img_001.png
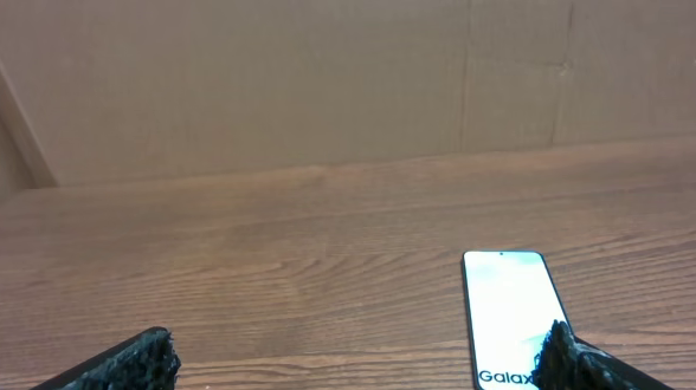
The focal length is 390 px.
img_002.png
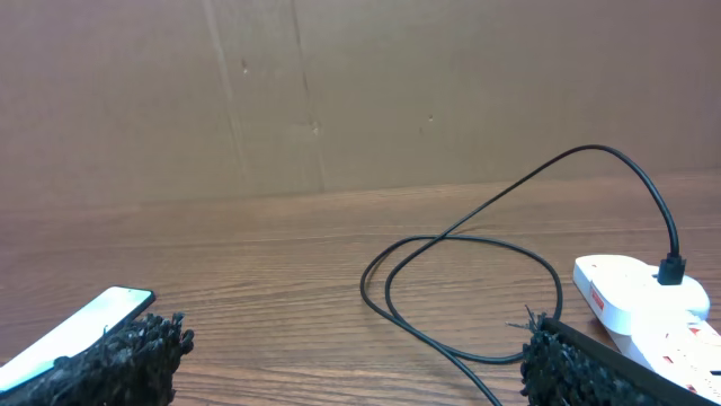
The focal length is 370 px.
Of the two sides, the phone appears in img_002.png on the left.
